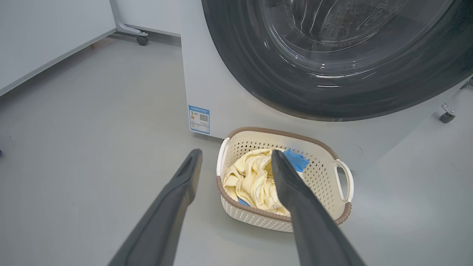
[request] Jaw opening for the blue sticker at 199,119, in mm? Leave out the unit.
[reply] 64
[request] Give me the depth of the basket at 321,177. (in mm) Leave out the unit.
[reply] 465
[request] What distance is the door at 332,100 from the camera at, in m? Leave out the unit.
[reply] 0.367
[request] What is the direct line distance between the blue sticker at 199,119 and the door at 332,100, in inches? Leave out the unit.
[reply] 14.0
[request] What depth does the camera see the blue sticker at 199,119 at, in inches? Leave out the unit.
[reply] 21.5
